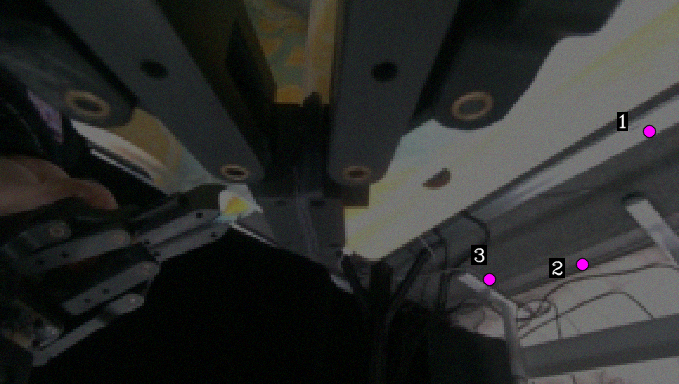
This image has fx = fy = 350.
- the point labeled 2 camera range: 5.1 feet
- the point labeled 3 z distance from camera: 5.7 feet
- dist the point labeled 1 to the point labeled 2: 2.4 feet
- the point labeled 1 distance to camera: 3.4 feet
